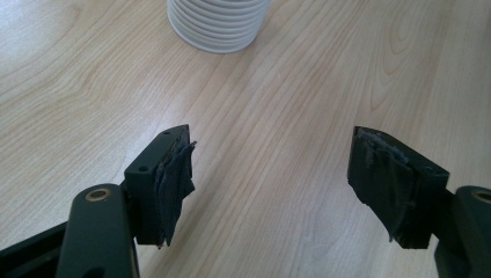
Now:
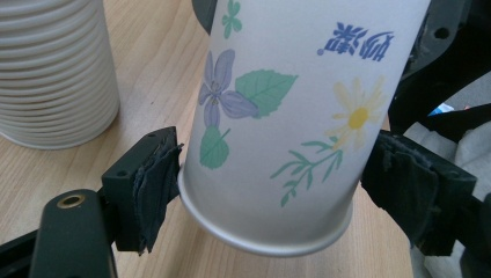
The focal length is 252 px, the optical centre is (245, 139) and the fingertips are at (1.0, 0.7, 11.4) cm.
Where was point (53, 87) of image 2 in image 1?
out of view
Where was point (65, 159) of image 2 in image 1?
[214, 60]
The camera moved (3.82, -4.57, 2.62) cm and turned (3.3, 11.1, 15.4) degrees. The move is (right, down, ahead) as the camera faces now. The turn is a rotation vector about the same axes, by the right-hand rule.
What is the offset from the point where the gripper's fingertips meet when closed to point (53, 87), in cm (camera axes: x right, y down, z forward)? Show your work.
In image 1: out of view, so can't triangulate
Depth ≈ 11.3 cm
Right of the camera = (x − centre x) × depth / focal length = (53 − 245) × 11.3 / 252 = -8.6 cm
Down from the camera = (y − centre y) × depth / focal length = (87 − 139) × 11.3 / 252 = -2.3 cm
Offset = (right, down, depth) − fingertips = (-8.6, -2.3, 11.3) − (1.0, 0.7, 11.4) = (-9.6, -3.0, -0.1) cm
Would closing now pinch that exact spot? no
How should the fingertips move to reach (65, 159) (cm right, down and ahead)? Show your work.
In image 1: (214, 60)
Lens distortion: small
With the camera's turn undone = (214, 60) rotated by (-3.3, -11.1, -15.4) degrees = (145, 90)
Disparity in x = 145 − 65 = 80 px
Pixels from centre = 145 − 245 = -100 px
Depth = (focal length × move right − pixels from centre × move ahead) / disparity = (252 × 3.82 − (-100) × 2.62) / 80 = (962.64 − (-262)) / 80 = 1224.64 / 80 = 15.3 cm
Right of the camera = (x − centre x) × depth / focal length = (65 − 245) × 15.3 / 252 = -10.9 cm
Down from the camera = (y − centre y) × depth / focal length = (159 − 139) × 15.3 / 252 = 1.2 cm
Offset = (right, down, depth) − fingertips = (-10.9, 1.2, 15.3) − (1.0, 0.7, 11.4) = (-11.9, 0.5, 3.9) cm
Would closing now pinch that exact spot? no
